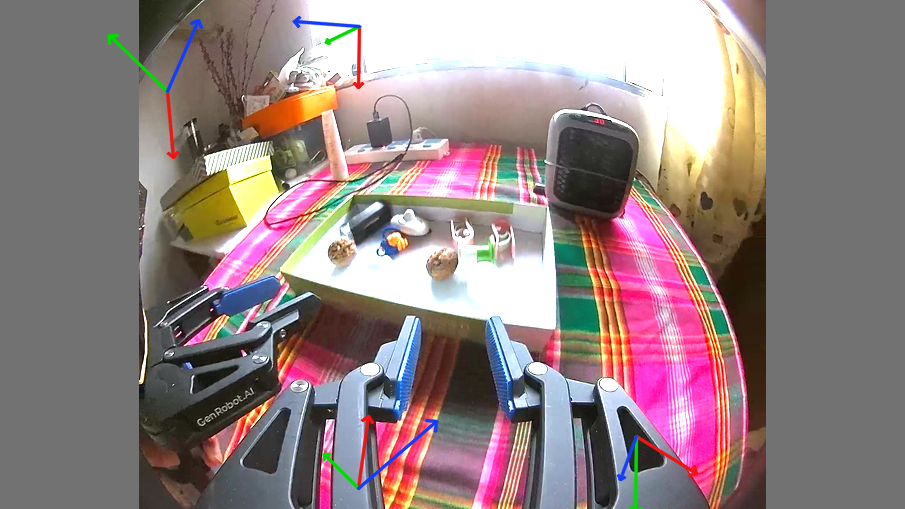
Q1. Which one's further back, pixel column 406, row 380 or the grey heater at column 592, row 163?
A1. the grey heater at column 592, row 163

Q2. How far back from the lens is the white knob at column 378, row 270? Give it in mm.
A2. 206 mm

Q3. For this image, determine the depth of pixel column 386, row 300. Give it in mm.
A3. 160 mm

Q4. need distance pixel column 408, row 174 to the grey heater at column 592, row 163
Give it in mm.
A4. 298 mm

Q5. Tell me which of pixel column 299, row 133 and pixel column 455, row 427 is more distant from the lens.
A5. pixel column 299, row 133

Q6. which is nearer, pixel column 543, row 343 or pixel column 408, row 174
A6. pixel column 543, row 343

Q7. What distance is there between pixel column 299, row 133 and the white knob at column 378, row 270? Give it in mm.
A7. 524 mm

